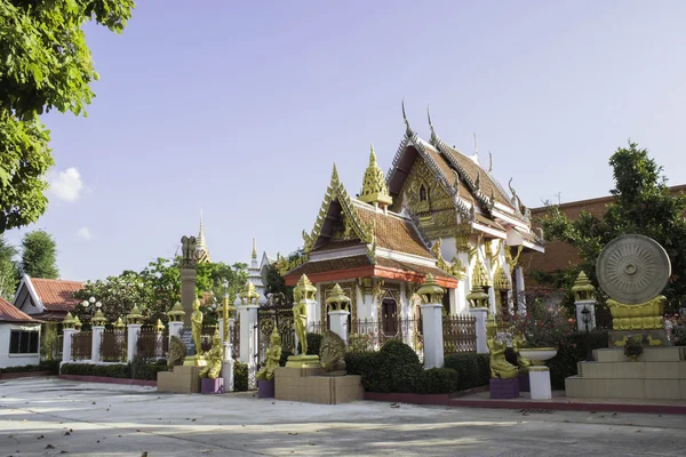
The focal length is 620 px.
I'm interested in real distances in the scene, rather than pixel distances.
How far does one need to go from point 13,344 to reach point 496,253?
1964 cm

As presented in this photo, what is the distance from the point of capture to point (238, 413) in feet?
33.2

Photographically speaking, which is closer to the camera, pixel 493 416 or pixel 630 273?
pixel 493 416

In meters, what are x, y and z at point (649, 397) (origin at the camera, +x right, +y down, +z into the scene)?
(5.04, 2.77, 10.20)

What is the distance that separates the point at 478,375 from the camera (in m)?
12.5

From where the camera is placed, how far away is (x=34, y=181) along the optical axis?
8719 mm

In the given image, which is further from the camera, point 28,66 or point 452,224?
point 452,224

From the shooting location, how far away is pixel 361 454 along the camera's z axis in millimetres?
6320

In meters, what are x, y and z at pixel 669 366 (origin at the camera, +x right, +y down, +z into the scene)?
(5.30, 2.24, 10.09)

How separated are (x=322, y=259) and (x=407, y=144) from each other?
6442 millimetres

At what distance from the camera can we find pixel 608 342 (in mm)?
11773

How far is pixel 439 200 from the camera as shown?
2116 cm

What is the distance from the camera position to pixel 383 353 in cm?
1173

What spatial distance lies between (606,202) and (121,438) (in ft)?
78.8

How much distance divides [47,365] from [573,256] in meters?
21.5

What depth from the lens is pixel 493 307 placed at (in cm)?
2105

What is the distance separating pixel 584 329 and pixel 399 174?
36.1ft

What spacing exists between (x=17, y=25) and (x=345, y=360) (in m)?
8.23

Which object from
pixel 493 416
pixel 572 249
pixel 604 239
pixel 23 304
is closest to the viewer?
pixel 493 416

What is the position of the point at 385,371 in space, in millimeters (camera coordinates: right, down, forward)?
(805, 2694, 11672)

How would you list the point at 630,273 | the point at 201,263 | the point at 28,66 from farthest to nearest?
the point at 201,263
the point at 630,273
the point at 28,66

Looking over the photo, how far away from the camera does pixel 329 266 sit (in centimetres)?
1688

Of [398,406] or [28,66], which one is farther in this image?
[398,406]
